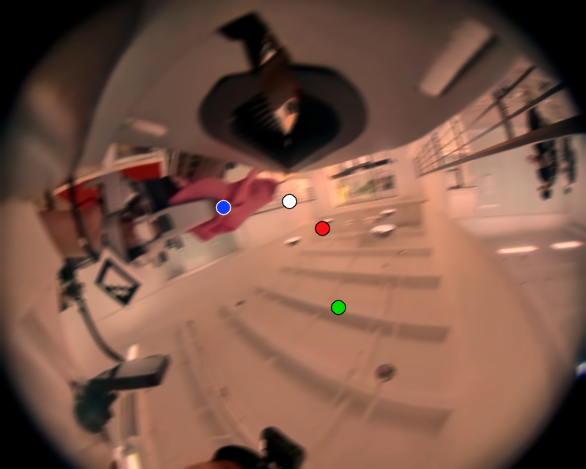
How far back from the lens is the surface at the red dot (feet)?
25.1

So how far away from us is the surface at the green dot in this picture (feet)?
10.4

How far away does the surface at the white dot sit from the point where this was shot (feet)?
22.0

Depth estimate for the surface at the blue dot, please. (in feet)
0.6

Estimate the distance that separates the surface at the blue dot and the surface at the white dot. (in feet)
22.3

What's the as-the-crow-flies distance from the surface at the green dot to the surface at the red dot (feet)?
16.7

